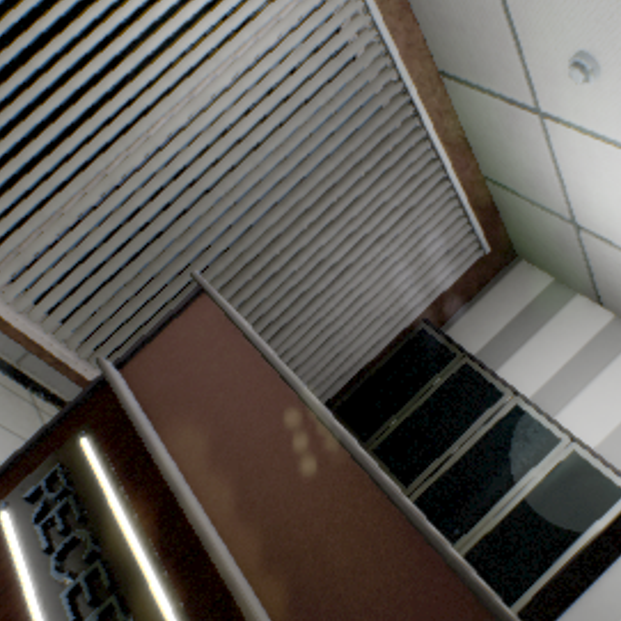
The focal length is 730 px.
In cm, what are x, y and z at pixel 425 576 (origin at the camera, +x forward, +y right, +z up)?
(155, 26, -59)

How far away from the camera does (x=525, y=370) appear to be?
5703 mm

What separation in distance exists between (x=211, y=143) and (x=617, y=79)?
2425mm

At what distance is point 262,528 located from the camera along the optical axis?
1846mm

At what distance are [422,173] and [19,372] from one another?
9.84ft

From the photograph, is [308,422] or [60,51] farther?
[60,51]

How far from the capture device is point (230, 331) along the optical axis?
7.75 feet

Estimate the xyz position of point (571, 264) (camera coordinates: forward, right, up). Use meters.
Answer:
(5.56, 2.03, 0.33)

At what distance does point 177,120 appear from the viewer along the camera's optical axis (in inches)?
168

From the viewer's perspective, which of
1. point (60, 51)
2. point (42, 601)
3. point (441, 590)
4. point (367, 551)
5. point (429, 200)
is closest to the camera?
point (441, 590)

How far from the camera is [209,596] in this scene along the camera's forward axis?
1803 mm

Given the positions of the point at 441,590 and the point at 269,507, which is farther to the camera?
the point at 269,507

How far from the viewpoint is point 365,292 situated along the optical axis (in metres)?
5.62

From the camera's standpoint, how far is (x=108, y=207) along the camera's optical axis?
14.1 ft

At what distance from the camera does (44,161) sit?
407 cm

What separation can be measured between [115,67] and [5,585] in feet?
9.88

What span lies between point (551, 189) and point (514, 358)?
1495mm

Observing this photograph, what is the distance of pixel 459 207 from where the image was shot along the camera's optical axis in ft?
18.6

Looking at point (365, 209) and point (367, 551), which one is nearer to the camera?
point (367, 551)

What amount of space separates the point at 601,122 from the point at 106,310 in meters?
3.05

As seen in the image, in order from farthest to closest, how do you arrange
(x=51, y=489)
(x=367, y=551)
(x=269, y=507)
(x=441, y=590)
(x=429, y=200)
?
(x=429, y=200)
(x=51, y=489)
(x=269, y=507)
(x=367, y=551)
(x=441, y=590)

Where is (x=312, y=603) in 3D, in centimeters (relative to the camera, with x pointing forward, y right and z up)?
(165, 1, -68)

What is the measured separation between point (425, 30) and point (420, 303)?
2.08 metres
